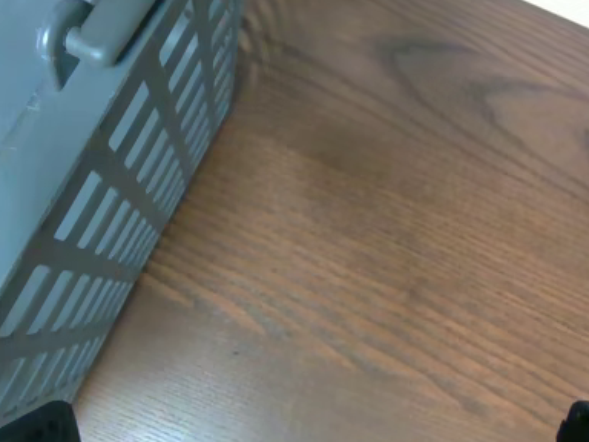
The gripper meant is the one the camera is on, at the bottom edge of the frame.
Question: If the hand keeps moving straight where it points, how far until the fingertips are level with the grey slotted basket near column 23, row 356 in cm? Return JSON.
Answer: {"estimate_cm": 8.3}

Question: lateral offset of the grey slotted basket from the end effector's fingertips. Report lengths in cm. Return JSON. Use signs: + is right.
Answer: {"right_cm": -11.2}

